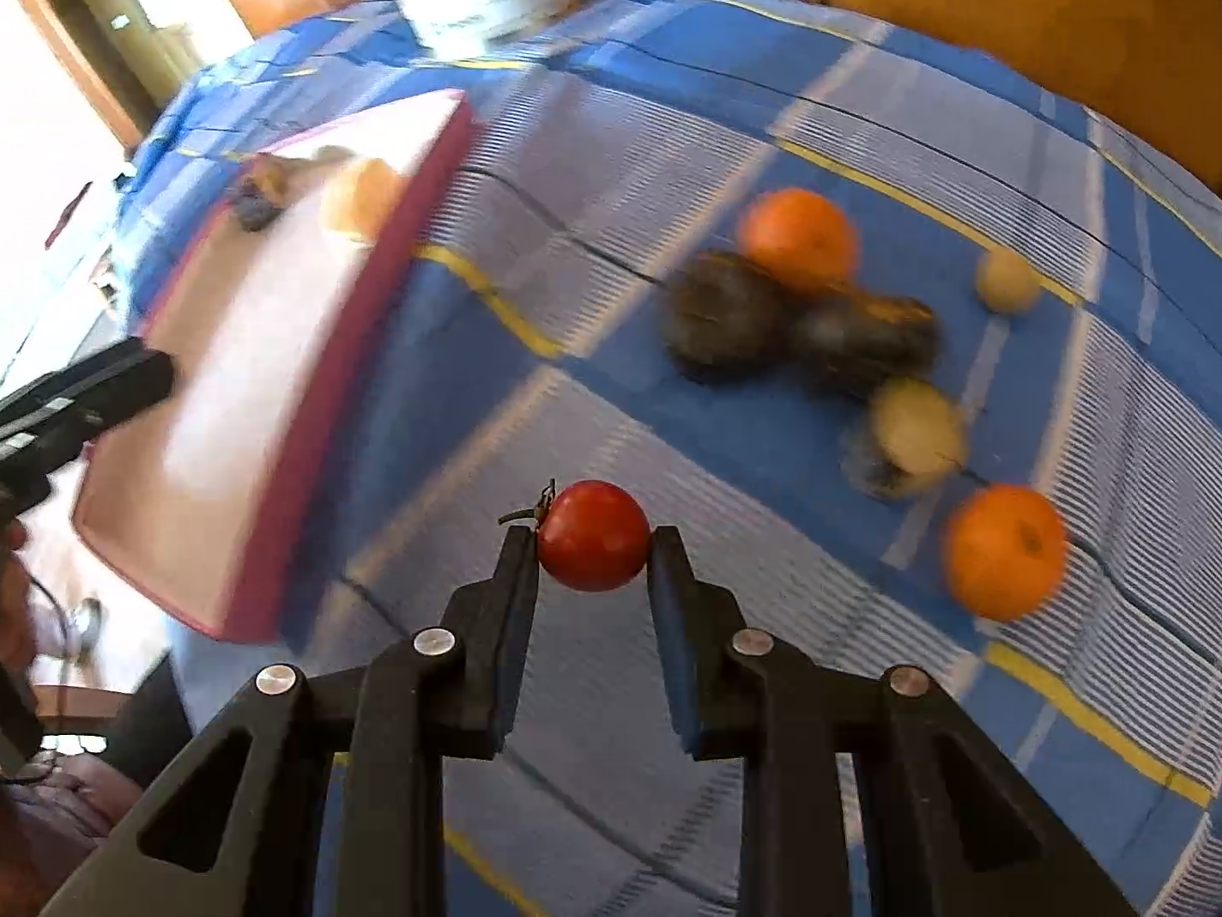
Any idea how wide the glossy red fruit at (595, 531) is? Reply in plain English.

A gripper closing on the glossy red fruit at (595, 531) needs an opening of about 1.0 in.

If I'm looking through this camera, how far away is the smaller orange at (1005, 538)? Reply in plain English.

The camera sees the smaller orange at (1005, 538) at a depth of 4.0 in.

